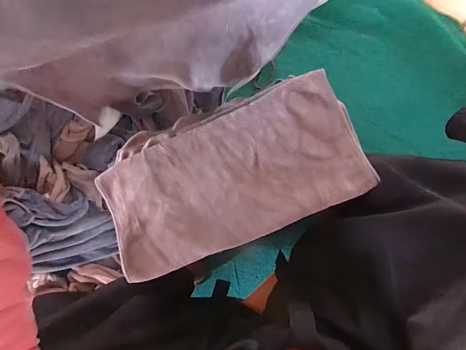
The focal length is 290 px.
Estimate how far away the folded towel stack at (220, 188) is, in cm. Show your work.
Edge pixels: (113, 218), (353, 125)
True size ≈ 34.4 cm
Size in the image = √((353 - 113)² + (218 - 125)²) = 257 px
Distance = focal length · true size / size in the image = 290 · 34.4 / 257 = 38.8 cm
